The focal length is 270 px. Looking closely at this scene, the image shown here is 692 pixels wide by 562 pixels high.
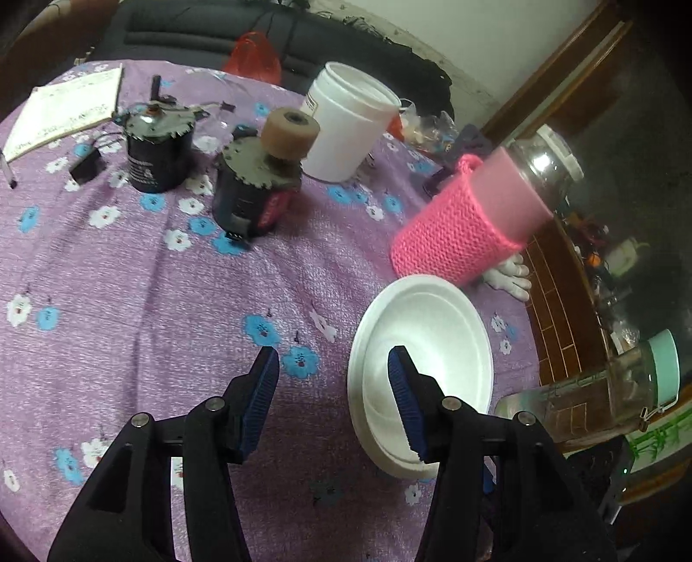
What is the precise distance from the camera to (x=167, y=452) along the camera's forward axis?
61mm

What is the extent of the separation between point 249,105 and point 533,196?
318 mm

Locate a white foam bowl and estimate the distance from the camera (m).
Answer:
[426,346], 0.195 m

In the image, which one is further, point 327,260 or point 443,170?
point 443,170

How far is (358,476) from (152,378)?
0.453 ft

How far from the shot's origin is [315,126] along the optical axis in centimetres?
14.0

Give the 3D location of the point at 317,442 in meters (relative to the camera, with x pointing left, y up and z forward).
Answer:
(0.009, -0.096, 0.140)

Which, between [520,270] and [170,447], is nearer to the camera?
[170,447]

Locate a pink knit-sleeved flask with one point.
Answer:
(472, 216)

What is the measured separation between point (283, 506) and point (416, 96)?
139.2cm

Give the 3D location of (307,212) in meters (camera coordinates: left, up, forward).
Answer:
(0.022, 0.062, 0.225)

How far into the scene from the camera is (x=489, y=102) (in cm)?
110.3

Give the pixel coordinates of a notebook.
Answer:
[65,108]

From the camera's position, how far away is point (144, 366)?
11.5 cm

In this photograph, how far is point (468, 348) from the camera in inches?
7.20

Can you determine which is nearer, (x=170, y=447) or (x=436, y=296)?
(x=170, y=447)

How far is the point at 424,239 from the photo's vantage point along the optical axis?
203 mm

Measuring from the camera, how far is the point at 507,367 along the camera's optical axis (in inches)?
9.84

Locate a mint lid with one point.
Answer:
(664, 369)

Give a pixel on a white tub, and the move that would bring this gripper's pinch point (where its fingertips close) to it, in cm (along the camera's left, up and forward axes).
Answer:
[346, 126], offset (-1.2, 16.9, 6.9)

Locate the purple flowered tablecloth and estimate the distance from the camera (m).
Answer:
(130, 303), 0.125 m

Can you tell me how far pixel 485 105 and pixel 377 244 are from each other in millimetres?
1600

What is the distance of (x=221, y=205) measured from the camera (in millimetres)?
166
